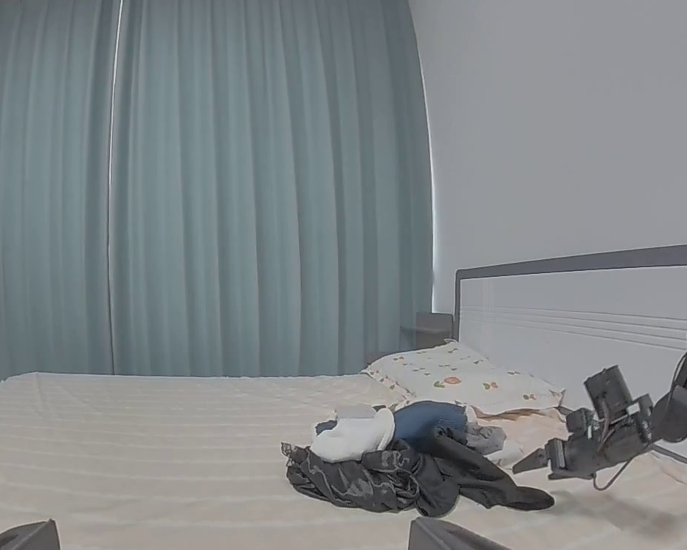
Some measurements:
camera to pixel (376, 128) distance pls 7ft
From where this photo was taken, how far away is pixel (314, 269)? 6ft
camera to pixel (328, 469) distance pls 2ft
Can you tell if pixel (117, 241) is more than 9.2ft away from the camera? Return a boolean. false
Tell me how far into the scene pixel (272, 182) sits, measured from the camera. 6ft
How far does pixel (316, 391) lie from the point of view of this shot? 4ft
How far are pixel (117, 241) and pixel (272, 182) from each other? 3ft
